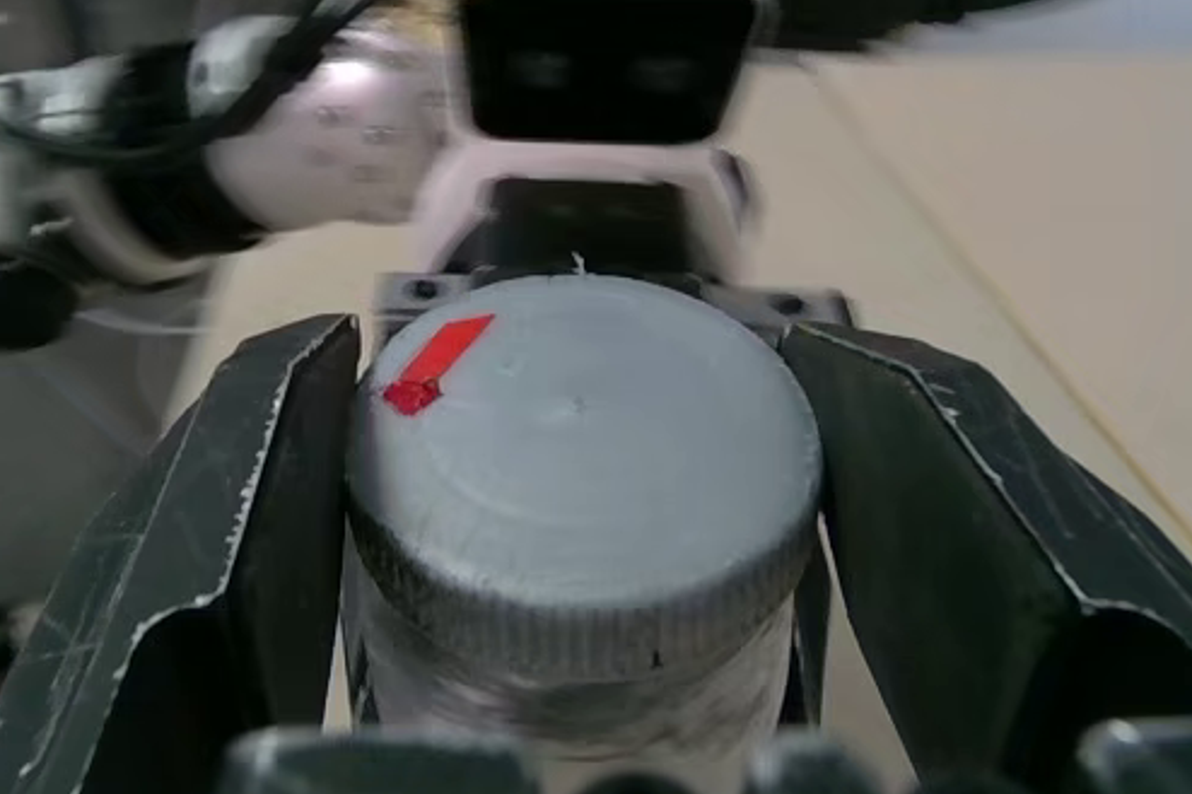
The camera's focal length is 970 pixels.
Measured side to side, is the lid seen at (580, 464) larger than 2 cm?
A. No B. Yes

B

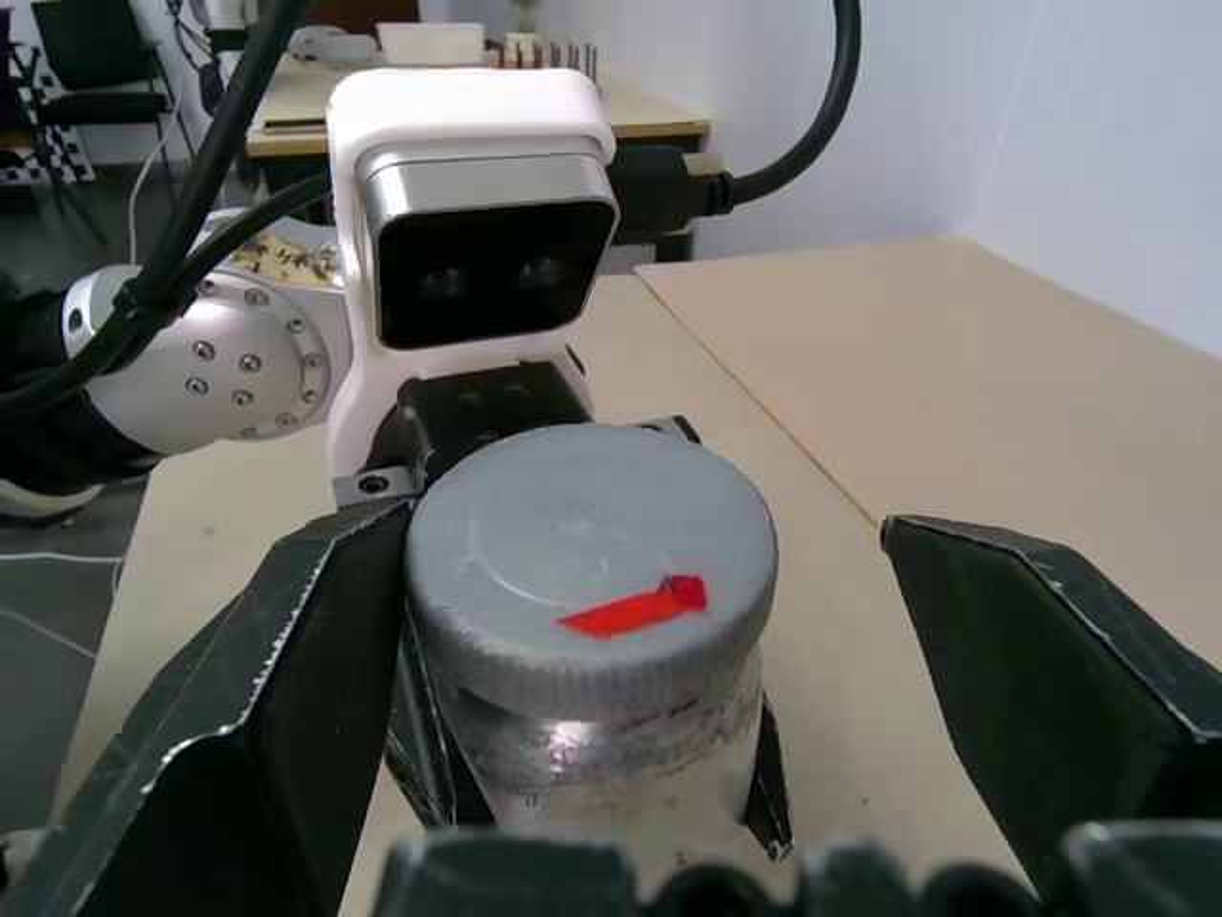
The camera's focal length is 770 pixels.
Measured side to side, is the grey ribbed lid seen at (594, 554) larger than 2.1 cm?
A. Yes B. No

A

